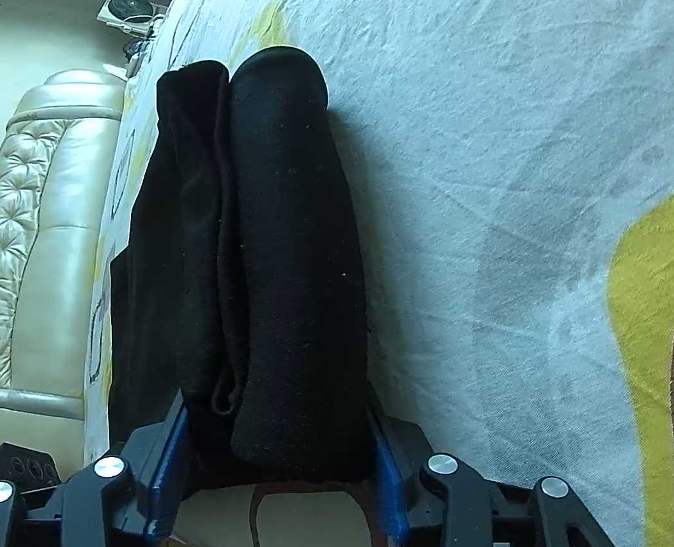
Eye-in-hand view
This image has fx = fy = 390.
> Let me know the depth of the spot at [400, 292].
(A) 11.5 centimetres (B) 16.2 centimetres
(A) 11.5 centimetres
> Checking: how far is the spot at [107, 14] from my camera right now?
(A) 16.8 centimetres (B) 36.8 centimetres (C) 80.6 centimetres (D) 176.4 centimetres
(D) 176.4 centimetres
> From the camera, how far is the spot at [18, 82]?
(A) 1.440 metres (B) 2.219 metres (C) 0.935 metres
(A) 1.440 metres
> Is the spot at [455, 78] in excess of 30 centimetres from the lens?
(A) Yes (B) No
(B) No
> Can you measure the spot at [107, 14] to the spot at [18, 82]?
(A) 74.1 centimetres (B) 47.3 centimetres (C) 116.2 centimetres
(A) 74.1 centimetres
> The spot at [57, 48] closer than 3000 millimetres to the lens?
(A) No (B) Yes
(B) Yes
